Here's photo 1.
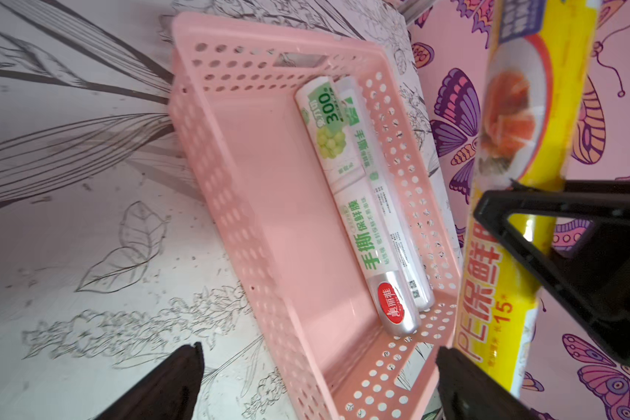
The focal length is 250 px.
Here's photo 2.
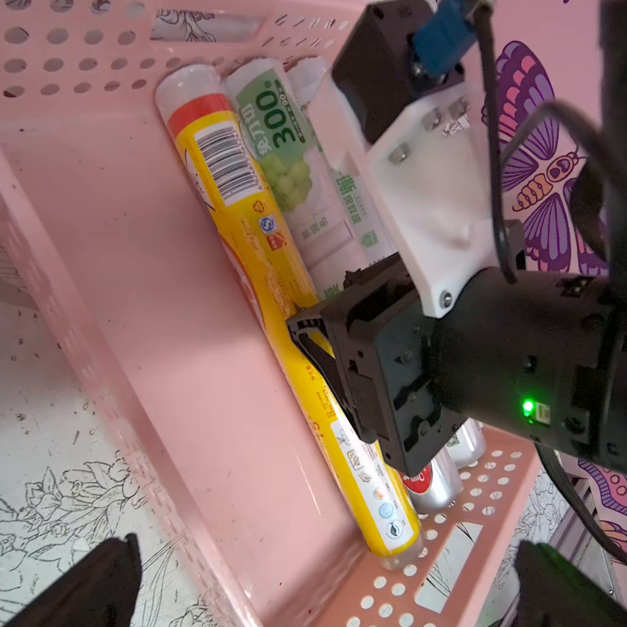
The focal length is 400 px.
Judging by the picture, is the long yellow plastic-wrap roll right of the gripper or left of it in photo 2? left
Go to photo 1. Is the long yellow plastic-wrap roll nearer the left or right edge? right
